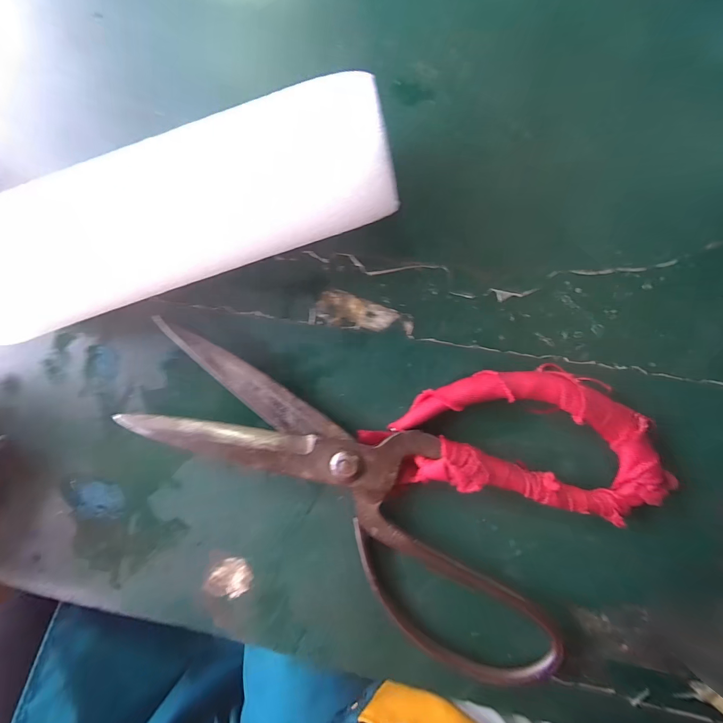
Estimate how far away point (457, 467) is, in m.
0.131
